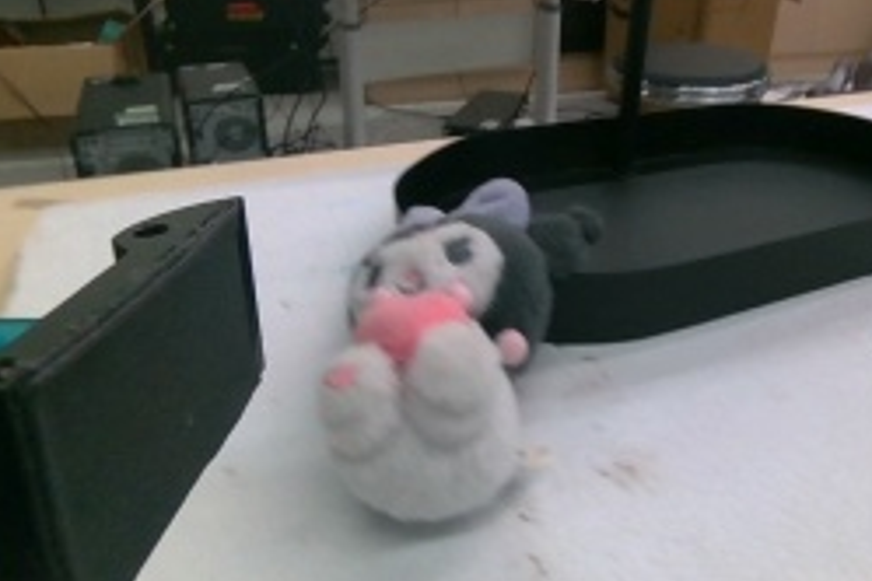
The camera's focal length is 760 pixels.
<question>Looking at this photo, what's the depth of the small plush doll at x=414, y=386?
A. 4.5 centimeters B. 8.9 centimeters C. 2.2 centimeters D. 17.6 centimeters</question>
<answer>D.</answer>
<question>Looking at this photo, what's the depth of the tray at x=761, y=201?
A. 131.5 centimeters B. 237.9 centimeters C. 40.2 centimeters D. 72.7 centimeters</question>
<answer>C.</answer>
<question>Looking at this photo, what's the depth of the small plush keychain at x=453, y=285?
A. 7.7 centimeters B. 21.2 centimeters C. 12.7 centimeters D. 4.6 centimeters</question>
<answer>B.</answer>
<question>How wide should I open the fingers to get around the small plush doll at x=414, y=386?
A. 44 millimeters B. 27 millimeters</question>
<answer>A.</answer>
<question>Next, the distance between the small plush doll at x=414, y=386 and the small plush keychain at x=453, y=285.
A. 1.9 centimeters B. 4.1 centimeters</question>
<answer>B.</answer>
